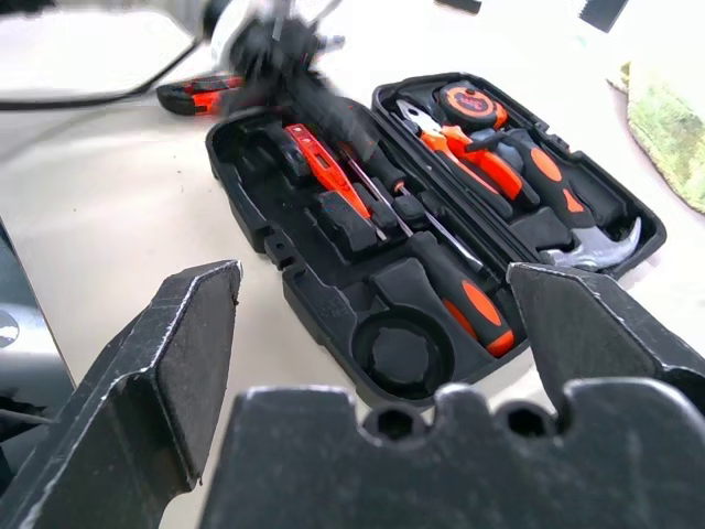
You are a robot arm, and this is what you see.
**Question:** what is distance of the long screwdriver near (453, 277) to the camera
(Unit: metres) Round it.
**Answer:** ~0.26 metres

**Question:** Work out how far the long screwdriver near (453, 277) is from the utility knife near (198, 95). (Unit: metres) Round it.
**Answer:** ~0.25 metres

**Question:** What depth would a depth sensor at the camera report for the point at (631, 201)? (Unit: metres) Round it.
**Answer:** ~0.33 metres

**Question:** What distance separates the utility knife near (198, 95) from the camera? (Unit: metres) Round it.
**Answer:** ~0.35 metres

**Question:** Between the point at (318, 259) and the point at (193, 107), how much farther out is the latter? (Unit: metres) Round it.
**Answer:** ~0.08 metres

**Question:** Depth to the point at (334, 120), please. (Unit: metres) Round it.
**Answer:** ~0.30 metres

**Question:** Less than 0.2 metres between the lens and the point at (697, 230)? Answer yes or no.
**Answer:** no

